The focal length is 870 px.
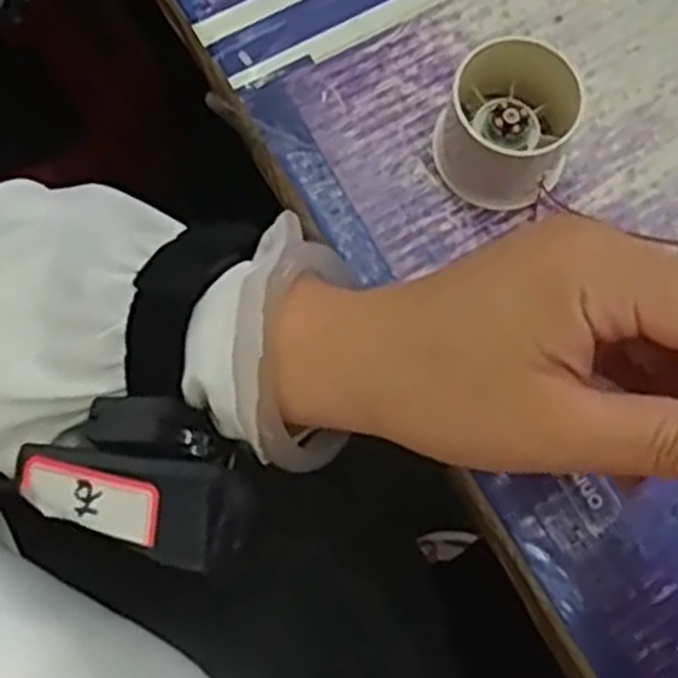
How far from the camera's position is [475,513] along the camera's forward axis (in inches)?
13.21

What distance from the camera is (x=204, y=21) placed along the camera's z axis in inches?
15.22

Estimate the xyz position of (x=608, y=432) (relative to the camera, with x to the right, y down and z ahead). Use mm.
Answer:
(68, 23, 216)

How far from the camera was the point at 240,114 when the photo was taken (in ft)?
1.24

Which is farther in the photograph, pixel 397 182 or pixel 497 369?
pixel 397 182

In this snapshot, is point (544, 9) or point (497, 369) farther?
point (544, 9)

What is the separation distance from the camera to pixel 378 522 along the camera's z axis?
35.7 cm

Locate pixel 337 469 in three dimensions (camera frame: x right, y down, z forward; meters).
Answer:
(0.000, 0.052, 0.352)

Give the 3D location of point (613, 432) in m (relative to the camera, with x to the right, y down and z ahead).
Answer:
(0.069, 0.023, 0.215)

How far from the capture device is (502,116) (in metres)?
0.34

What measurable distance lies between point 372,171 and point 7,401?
175 mm

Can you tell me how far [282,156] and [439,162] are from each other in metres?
0.07

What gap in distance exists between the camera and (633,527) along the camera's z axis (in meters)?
0.33

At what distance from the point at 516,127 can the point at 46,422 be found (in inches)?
8.08

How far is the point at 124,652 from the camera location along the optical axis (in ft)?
0.88

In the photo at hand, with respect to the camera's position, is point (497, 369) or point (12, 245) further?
point (12, 245)

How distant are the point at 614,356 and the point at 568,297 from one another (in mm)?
52

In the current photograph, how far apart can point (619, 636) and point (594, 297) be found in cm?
16.6

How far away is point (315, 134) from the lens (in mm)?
374

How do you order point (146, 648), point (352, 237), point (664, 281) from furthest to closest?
point (352, 237)
point (146, 648)
point (664, 281)

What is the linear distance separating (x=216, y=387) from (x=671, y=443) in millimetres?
123

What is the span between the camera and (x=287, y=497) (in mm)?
349

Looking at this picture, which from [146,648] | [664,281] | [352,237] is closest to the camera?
[664,281]
